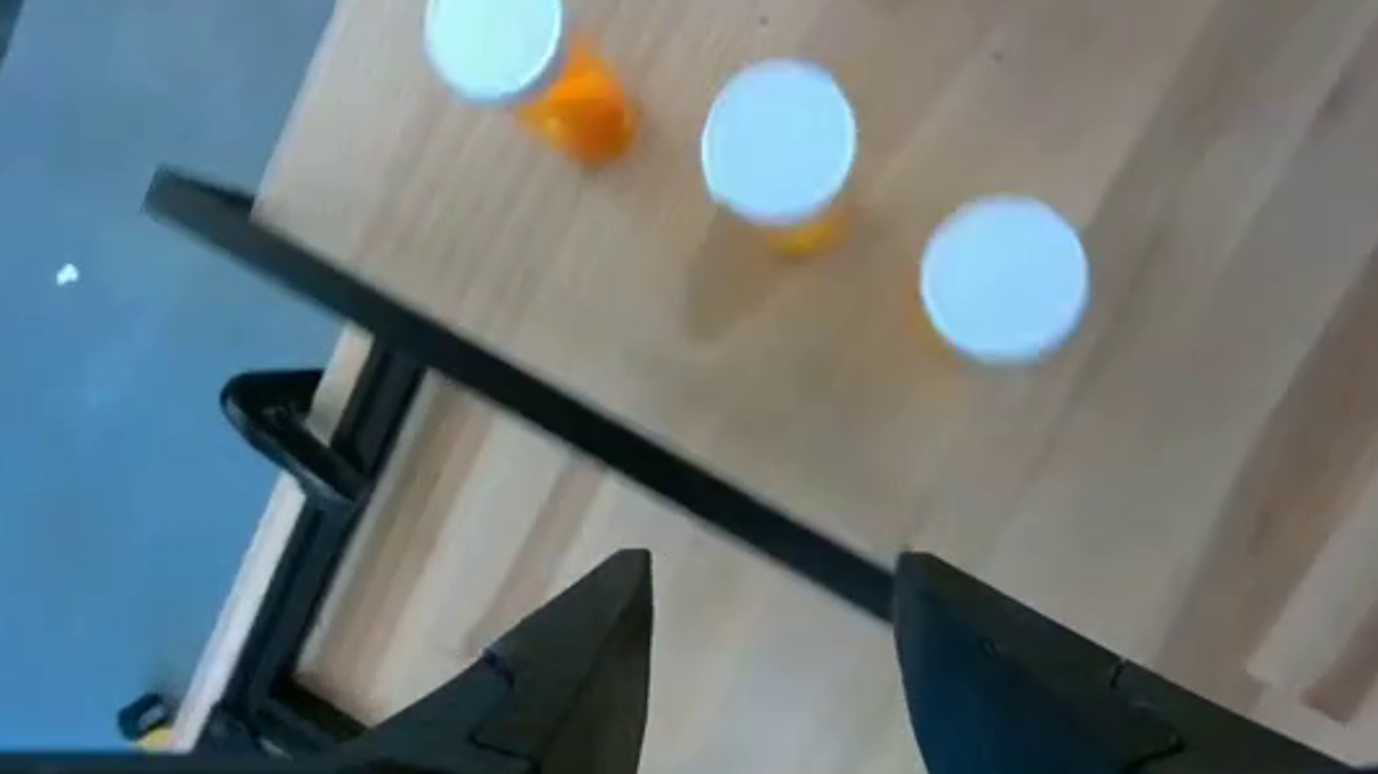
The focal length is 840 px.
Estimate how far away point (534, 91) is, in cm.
15.4
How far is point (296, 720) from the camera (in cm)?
38.5
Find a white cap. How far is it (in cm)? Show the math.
Pixel: (778, 133)
Edge pixels: (779, 60), (779, 223)
Apparent size = 223 - 60 = 163 px
Real size ≈ 2.8 cm
Depth = focal length · real size / apparent size = 840 · 2.8 / 163 = 14.4 cm
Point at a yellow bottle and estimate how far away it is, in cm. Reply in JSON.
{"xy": [508, 53], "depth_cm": 15.0}
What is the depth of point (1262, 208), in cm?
31.7
